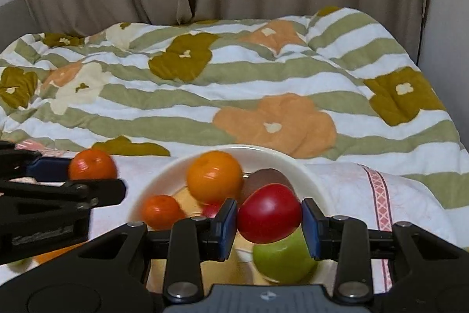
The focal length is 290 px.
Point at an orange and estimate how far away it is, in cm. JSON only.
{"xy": [215, 176], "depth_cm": 27.5}
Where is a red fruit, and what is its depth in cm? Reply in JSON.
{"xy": [270, 218], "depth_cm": 13.2}
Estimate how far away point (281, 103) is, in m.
0.726
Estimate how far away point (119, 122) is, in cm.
73.6
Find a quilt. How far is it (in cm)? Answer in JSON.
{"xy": [224, 91], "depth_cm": 78.8}
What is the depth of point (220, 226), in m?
0.104
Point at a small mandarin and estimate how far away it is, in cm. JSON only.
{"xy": [161, 211], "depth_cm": 25.3}
